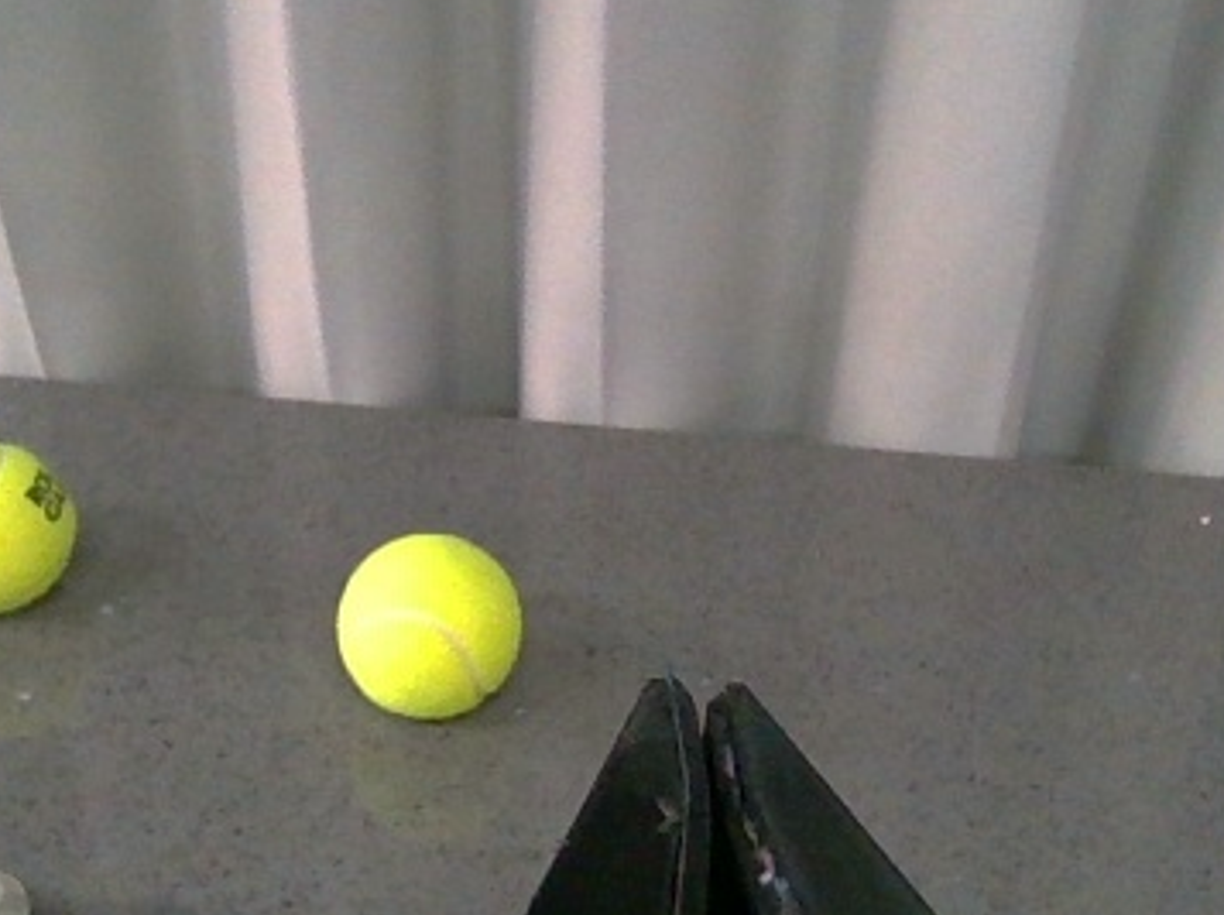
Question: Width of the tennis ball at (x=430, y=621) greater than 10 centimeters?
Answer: no

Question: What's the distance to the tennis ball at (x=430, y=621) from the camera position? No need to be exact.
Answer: 49 centimeters

